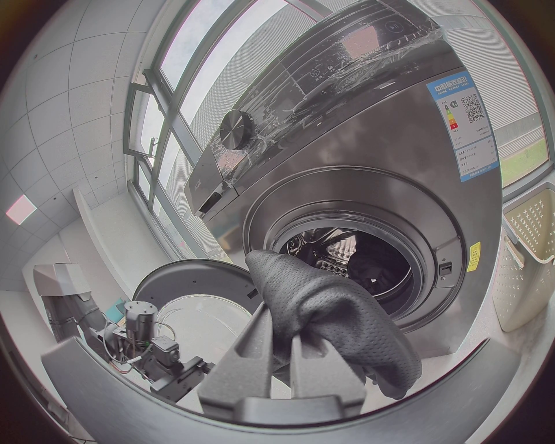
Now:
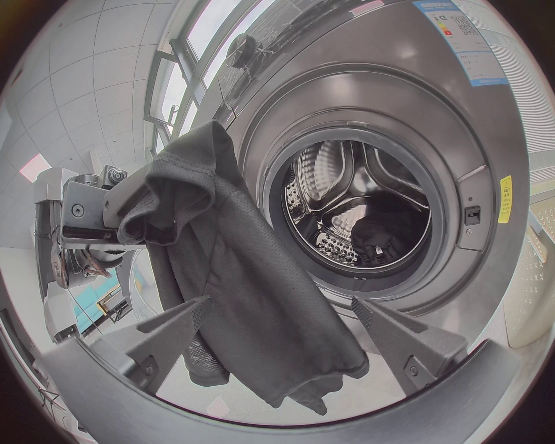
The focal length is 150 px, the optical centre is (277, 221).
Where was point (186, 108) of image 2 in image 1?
[165, 140]
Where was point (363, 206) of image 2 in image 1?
[353, 237]
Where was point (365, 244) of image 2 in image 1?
[361, 276]
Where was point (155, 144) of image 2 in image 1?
[137, 176]
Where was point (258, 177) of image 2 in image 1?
[265, 244]
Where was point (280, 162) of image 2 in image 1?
[285, 237]
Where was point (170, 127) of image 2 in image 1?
[151, 159]
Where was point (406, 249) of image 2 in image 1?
[395, 278]
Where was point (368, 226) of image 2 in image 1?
[362, 261]
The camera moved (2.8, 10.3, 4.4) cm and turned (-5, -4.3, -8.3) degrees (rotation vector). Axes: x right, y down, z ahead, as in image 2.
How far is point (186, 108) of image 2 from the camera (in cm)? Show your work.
In image 1: (165, 140)
Lens distortion: too large to triangulate
Estimated depth ≈ 144.8 cm
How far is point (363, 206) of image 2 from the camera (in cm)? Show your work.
In image 1: (353, 237)
Lens distortion: too large to triangulate
Estimated depth ≈ 44.8 cm
